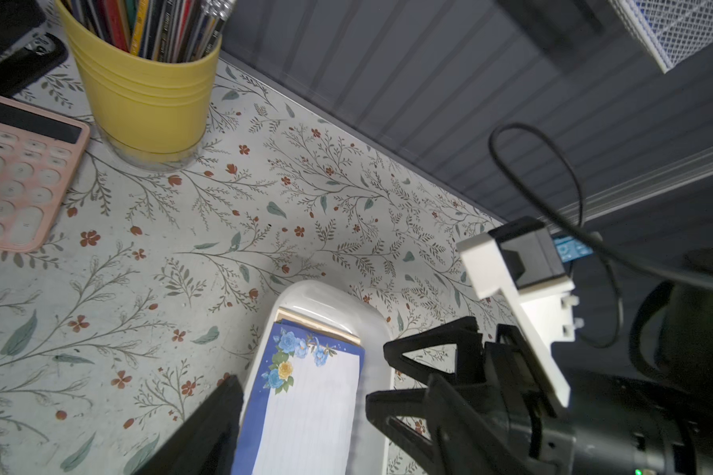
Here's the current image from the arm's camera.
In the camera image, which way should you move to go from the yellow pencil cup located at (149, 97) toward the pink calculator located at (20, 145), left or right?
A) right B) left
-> B) left
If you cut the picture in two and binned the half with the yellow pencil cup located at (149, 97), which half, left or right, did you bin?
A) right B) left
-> B) left
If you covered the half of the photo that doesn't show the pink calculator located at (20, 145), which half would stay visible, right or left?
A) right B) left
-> B) left
